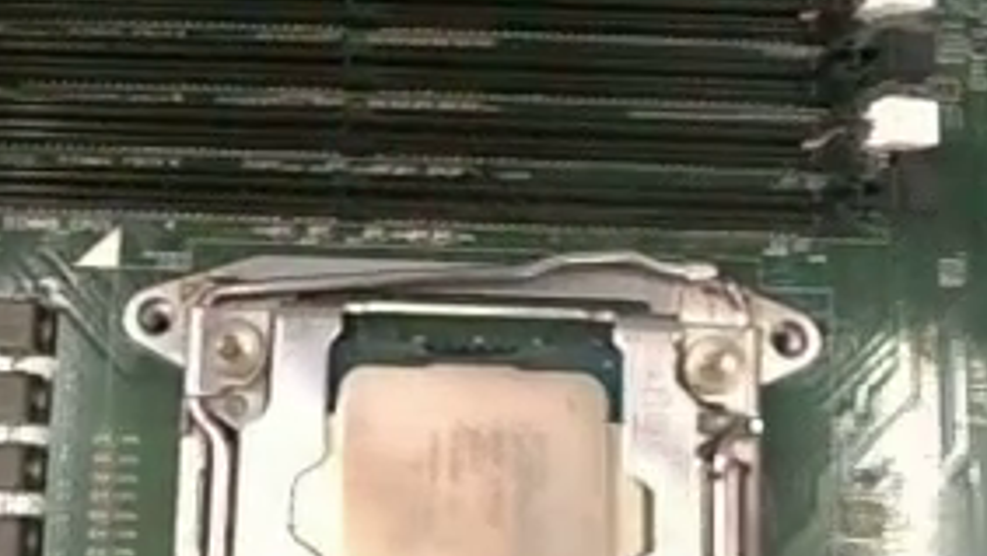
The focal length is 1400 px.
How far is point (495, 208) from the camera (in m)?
0.208
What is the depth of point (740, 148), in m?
0.208
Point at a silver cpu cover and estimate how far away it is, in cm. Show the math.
Position in the image: (474, 536)
Edges: (181, 527), (759, 521)
Size in pixels = sqrt((759 - 181)**2 + (527 - 521)**2) = 578 px
Actual size ~ 8.2 cm
Distance = focal length * actual size / size in pixels = 1400 * 8.2 / 578 = 19.9 cm
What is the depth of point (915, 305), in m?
0.208
